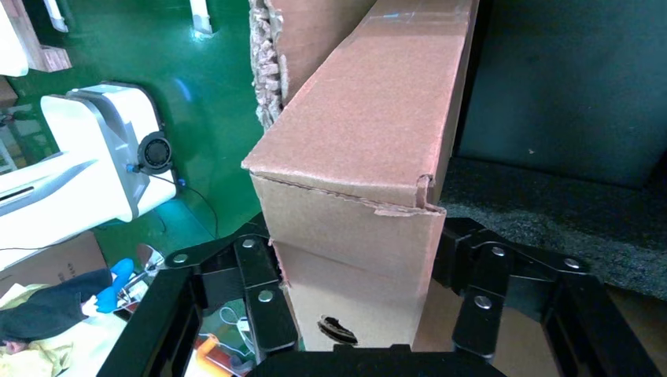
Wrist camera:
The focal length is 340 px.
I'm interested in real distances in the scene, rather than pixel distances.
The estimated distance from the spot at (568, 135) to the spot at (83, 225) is 1.8 m.
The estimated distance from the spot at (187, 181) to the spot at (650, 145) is 1.9 m.
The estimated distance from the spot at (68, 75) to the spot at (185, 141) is 0.9 m.
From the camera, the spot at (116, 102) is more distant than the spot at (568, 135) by 1.1 m.
